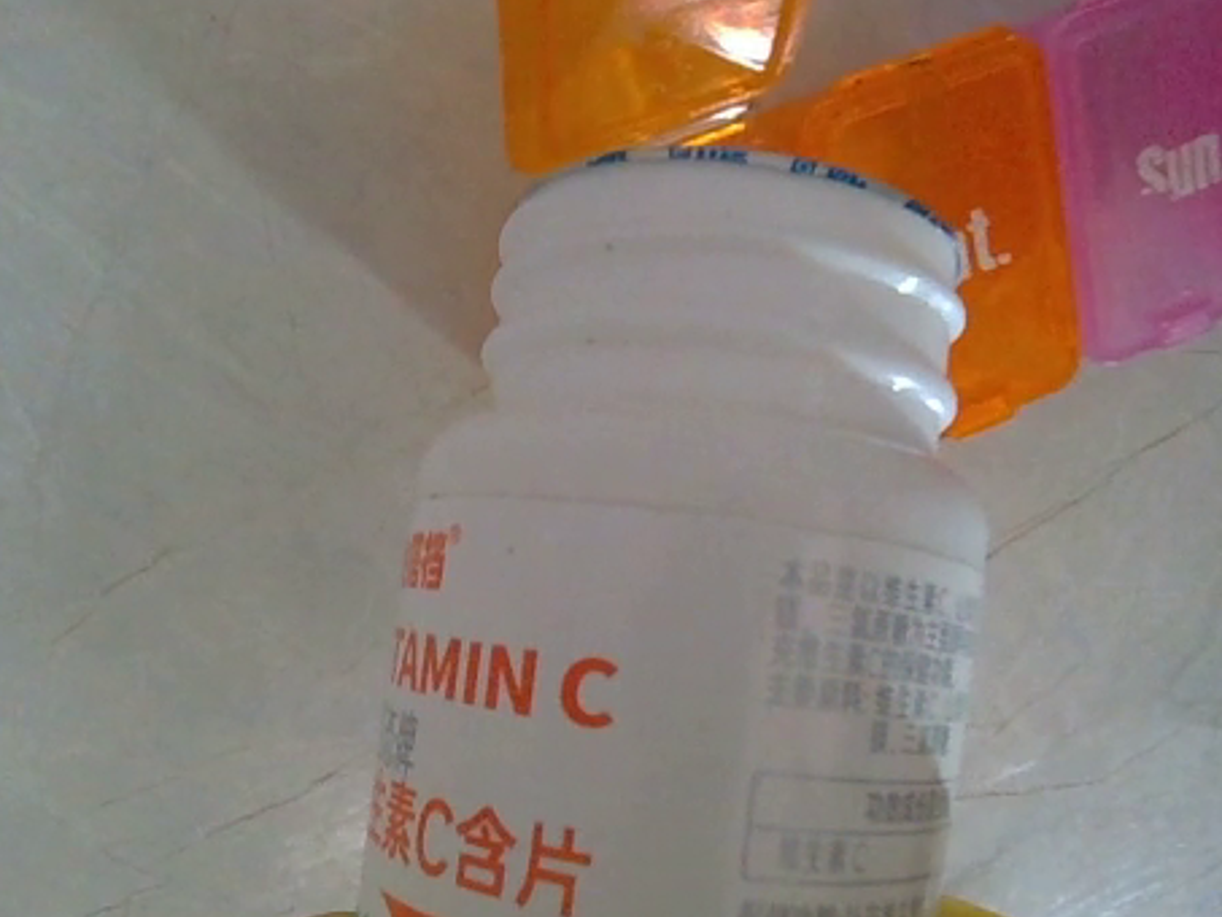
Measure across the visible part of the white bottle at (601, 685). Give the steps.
Real span ≈ 4.2 cm
Endpoints: (394, 663), (963, 724)
Apparent span = √((963 − 394)² + (724 − 663)²) = 572 px
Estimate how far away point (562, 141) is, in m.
0.092
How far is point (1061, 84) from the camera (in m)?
0.109
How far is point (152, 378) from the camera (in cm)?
11.3
